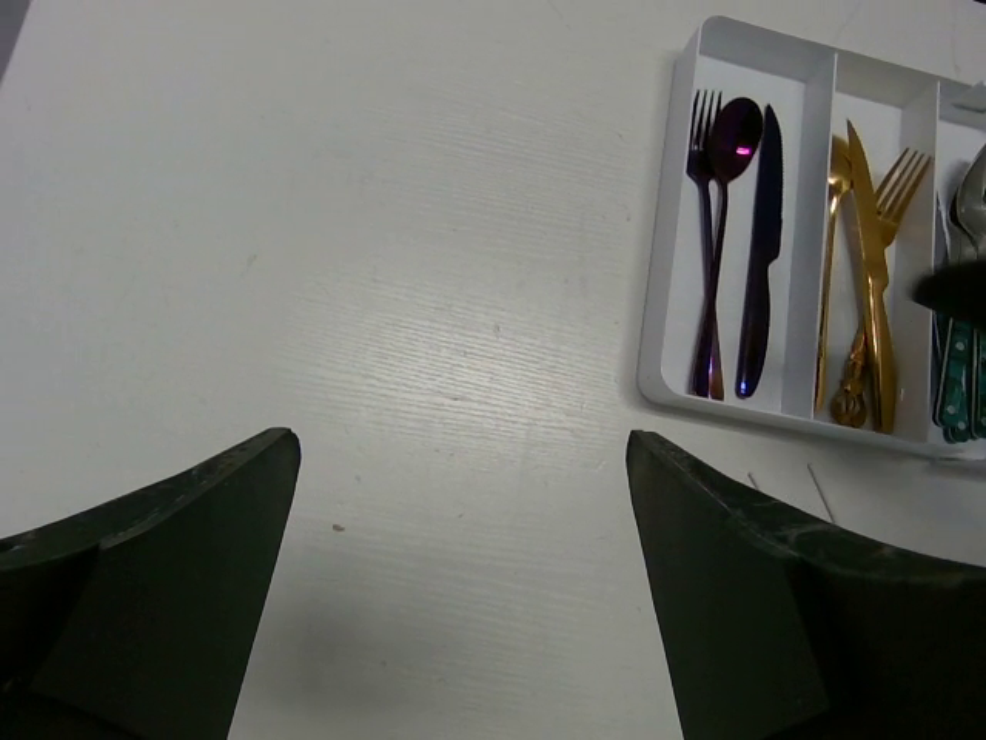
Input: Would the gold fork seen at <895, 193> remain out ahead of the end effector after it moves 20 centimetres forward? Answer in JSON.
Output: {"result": true}
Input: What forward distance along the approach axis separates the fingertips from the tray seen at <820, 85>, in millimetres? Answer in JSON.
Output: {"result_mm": 353}
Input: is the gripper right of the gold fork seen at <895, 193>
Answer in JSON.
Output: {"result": false}
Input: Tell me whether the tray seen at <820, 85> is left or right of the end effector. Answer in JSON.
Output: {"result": "right"}
